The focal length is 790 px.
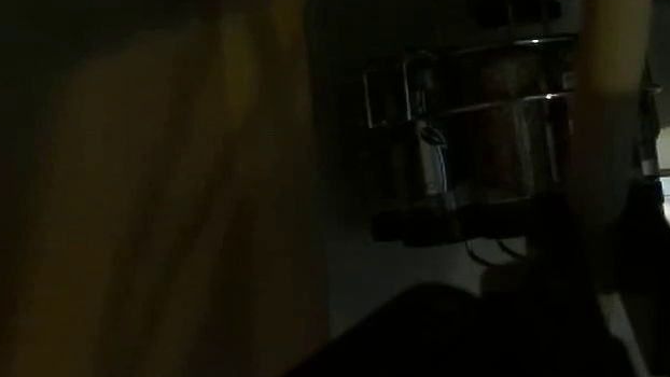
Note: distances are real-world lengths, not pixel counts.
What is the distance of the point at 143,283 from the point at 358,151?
0.735ft

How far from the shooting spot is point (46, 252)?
0.783 feet

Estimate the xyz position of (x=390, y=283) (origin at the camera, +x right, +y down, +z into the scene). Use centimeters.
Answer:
(3.5, 5.9, 49.4)

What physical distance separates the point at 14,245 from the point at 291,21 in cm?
12.0

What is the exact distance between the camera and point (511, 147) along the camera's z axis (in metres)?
0.374

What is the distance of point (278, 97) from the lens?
288mm

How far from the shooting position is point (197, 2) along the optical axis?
0.267m

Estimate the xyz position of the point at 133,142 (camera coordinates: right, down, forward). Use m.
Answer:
(-0.060, -0.014, 0.253)

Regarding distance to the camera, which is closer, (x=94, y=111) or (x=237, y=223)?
(x=94, y=111)

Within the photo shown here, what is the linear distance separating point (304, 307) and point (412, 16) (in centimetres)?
29.4

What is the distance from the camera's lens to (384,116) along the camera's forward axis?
0.405 metres

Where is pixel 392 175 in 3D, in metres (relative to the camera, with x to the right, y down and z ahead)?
(0.031, -0.007, 0.414)

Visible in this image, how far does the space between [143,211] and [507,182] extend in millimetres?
189

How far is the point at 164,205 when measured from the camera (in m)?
0.260

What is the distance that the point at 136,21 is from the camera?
0.832 ft

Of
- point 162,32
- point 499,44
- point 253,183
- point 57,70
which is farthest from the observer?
point 499,44

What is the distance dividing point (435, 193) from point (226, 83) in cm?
15.7

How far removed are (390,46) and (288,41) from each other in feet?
0.783

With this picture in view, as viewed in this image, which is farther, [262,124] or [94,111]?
[262,124]

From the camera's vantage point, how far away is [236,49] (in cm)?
27.6

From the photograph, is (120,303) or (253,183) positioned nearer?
(120,303)

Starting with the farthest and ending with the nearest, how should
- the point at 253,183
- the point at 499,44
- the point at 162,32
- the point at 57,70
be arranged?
1. the point at 499,44
2. the point at 253,183
3. the point at 162,32
4. the point at 57,70

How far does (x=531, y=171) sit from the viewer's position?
374mm
